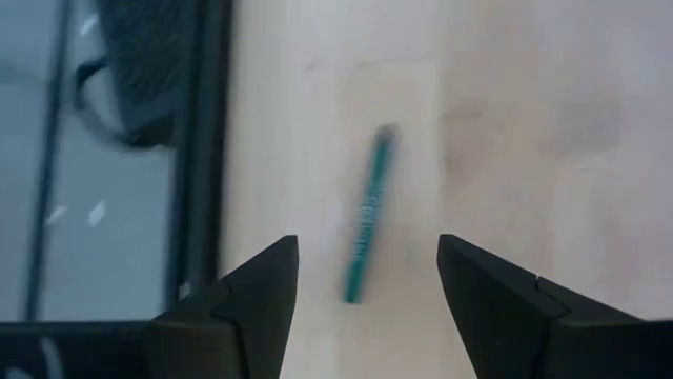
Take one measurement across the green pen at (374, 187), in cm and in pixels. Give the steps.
Physical span ≈ 9.5 cm
Endpoints: (350, 302), (388, 124)
Apparent span = sqrt((388 - 350)^2 + (302 - 124)^2) = 182 px
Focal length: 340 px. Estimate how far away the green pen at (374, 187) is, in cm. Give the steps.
Depth = focal length * physical span / apparent span = 340 * 9.5 / 182 = 17.7 cm
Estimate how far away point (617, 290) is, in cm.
15.2
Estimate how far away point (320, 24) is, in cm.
20.0
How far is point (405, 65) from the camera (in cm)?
18.7
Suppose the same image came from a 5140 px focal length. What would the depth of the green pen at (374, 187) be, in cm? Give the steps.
Depth = focal length * physical span / apparent span = 5140 * 9.5 / 182 = 268.3 cm
